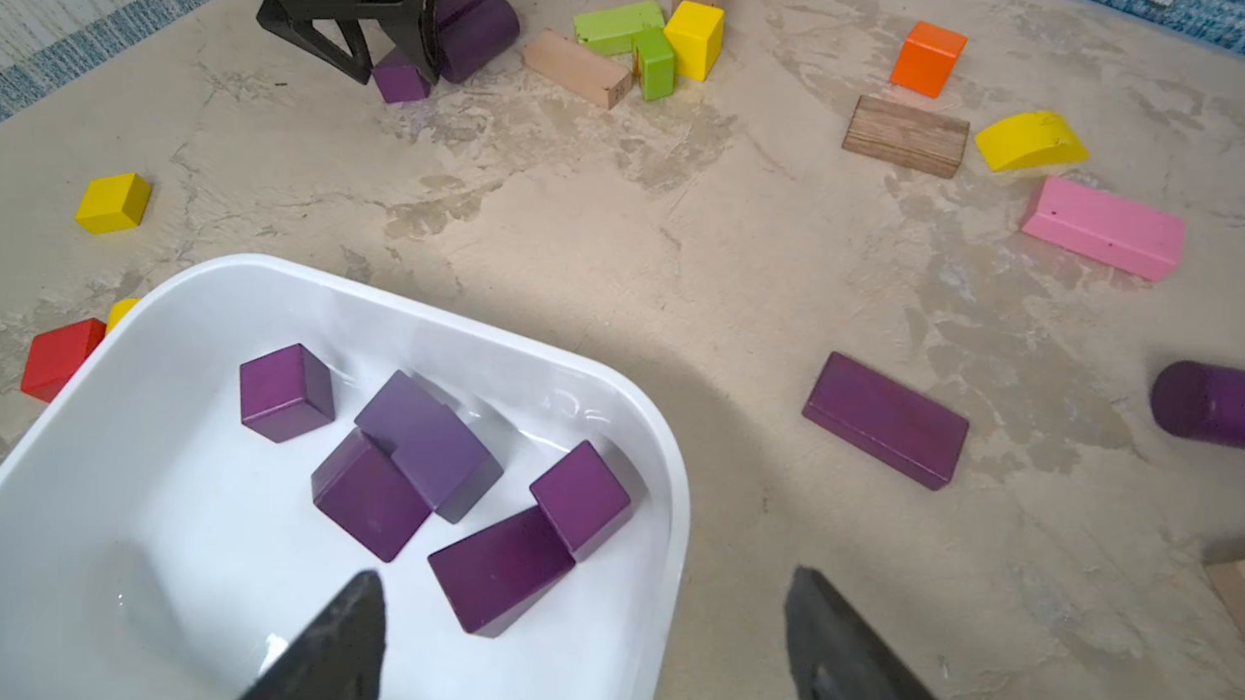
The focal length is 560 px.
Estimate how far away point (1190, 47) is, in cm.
34.6
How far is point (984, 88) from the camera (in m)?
0.34
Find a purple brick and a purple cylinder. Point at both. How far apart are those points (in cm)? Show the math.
Purple brick: pixel (866, 409), depth: about 24.2 cm
Purple cylinder: pixel (482, 33), depth: about 37.7 cm
Gap in the image plane: about 28.2 cm
Depth gap = 37.7 - 24.2 = 13.5 cm
Distance = sqrt(gap in the image plane^2 + depth gap^2) = sqrt(28.2^2 + 13.5^2) = 31.3 cm
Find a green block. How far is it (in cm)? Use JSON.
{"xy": [655, 54], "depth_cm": 34.5}
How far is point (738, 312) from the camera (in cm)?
28.7
